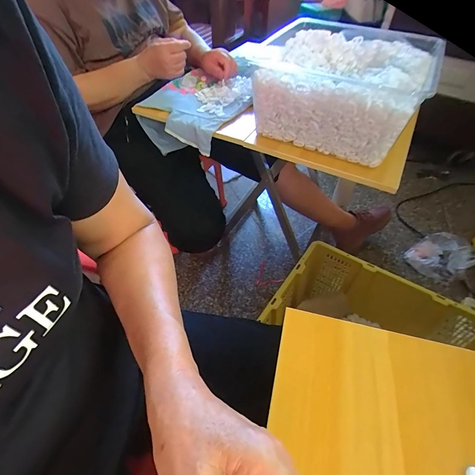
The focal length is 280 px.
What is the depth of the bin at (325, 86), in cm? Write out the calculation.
Edge pixels: (231, 54), (436, 90)
Actual size ≈ 43.5 cm
Apparent size = √((436 - 231)² + (90 - 54)²) = 208 px
Depth = focal length · actual size / apparent size = 280 · 43.5 / 208 = 58.6 cm
